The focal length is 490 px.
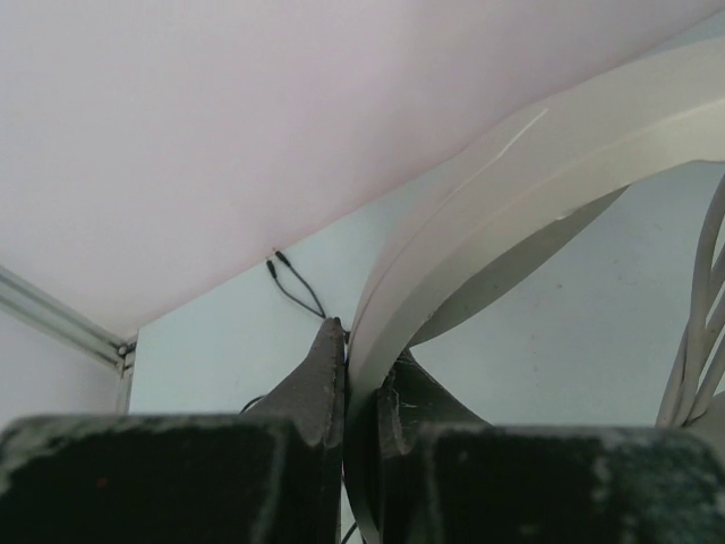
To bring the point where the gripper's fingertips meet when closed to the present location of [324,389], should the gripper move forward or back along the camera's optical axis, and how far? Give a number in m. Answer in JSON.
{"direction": "back", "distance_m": 0.058}

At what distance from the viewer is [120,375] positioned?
2.355ft

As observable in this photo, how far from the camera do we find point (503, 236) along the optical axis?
76 mm

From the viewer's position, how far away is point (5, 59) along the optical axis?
0.448m

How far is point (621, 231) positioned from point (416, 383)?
0.433 meters

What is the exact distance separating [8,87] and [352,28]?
336mm

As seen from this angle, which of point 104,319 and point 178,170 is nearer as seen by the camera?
point 178,170

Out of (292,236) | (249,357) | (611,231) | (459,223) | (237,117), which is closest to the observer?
(459,223)

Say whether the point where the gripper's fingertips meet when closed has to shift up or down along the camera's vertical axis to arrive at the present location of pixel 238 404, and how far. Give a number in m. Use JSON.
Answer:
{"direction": "down", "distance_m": 0.128}

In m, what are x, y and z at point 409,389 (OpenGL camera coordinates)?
(0.009, -0.022, -0.091)

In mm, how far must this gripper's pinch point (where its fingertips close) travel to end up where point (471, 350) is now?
324

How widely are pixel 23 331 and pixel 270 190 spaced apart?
1.181 feet

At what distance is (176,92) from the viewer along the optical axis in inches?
19.73

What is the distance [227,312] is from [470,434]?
638 millimetres

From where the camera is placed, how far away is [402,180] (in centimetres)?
63.9

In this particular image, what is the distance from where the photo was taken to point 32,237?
1.902 ft

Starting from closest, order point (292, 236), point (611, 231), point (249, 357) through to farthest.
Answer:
point (611, 231) < point (249, 357) < point (292, 236)

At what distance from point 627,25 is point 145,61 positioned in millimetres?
533

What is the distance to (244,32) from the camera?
47.6cm

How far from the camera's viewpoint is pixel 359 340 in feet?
0.320

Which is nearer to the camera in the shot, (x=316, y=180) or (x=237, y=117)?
(x=237, y=117)

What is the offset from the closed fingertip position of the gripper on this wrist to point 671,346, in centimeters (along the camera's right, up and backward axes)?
(24.3, -4.0, -22.6)

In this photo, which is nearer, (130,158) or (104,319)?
(130,158)

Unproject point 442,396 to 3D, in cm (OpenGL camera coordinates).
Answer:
(1.5, -2.3, -8.9)

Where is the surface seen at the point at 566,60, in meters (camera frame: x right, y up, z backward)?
(0.244, 0.252, -0.572)

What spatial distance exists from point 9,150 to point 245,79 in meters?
0.253

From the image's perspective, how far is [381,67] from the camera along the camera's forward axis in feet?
1.738
